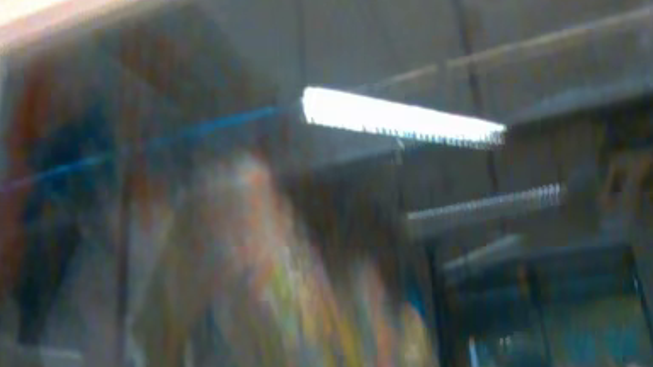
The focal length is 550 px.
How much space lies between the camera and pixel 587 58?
3.965ft

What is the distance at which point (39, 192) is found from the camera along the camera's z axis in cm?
140.7

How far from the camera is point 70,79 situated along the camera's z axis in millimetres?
1493

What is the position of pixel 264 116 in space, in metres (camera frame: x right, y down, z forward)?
(-0.150, -0.160, 1.352)

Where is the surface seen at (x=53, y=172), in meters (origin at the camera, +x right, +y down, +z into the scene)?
(-0.708, -0.027, 1.422)

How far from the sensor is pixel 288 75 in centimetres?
138.6

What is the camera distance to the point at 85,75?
1.491m

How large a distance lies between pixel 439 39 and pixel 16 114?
1.119 m

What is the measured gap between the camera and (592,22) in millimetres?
1237

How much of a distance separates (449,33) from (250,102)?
0.503 metres

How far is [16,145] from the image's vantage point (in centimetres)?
144.8

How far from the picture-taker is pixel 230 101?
1.402 meters

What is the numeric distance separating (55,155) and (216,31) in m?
0.531

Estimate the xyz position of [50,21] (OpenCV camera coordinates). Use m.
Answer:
(-0.756, -0.442, 1.524)

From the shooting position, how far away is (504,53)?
1.256 meters
